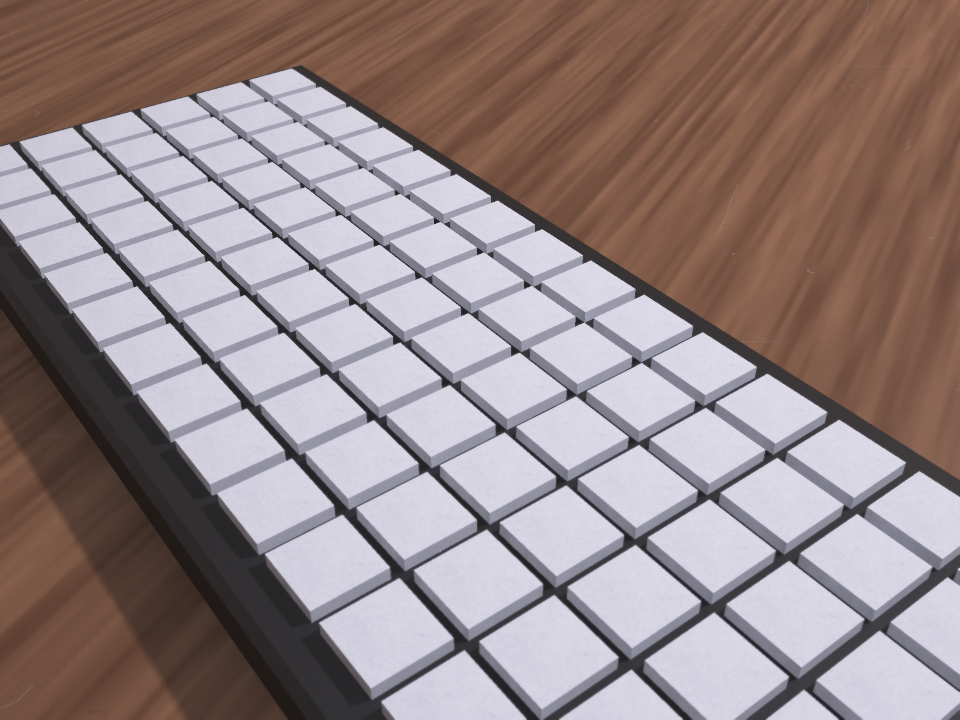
The distance from the camera to the keyboard at column 460, row 435 is 0.215m.
In this image, the depth of the spot at column 467, row 55 is roughly 0.417m.
The actual distance between the spot at column 721, row 349 and the spot at column 925, row 309 is close to 0.076m.
distance from the keyboard at column 460, row 435 to the spot at column 277, row 435 is roughly 0.038m
